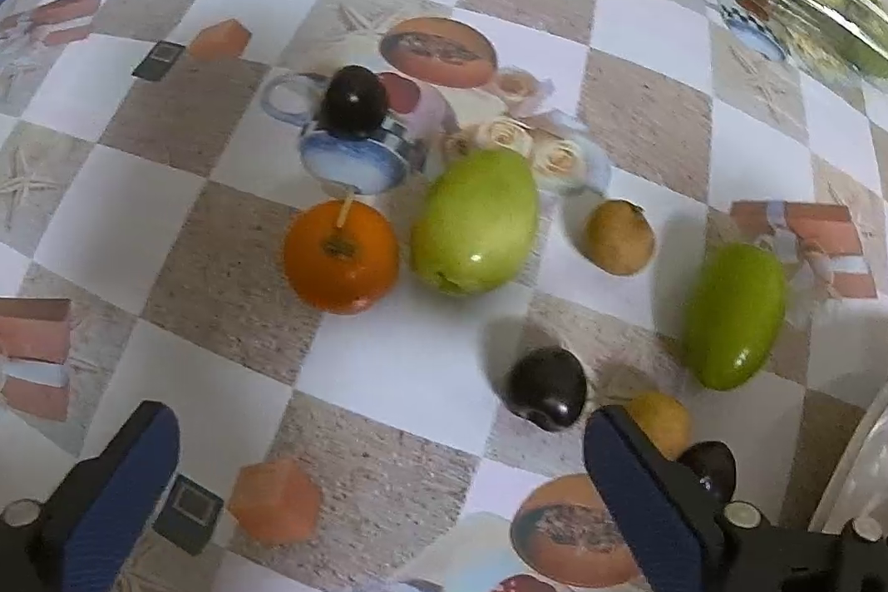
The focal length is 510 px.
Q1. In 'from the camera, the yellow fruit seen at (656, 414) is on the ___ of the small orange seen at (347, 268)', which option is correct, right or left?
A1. Right

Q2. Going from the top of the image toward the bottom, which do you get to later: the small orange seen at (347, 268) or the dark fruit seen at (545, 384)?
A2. The dark fruit

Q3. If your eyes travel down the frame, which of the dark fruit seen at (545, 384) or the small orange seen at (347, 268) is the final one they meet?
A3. The dark fruit

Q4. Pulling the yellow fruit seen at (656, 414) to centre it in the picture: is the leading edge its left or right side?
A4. Left

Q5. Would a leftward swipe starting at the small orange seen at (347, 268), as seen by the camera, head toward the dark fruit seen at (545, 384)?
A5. No

